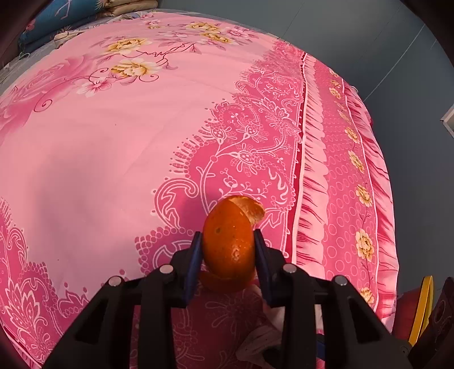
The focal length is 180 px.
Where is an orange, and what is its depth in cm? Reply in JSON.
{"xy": [227, 241], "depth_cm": 10.2}
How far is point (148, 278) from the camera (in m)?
0.070
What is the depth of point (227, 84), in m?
0.245
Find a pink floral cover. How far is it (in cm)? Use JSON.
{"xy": [153, 117], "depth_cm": 17.3}
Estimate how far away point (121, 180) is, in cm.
13.1
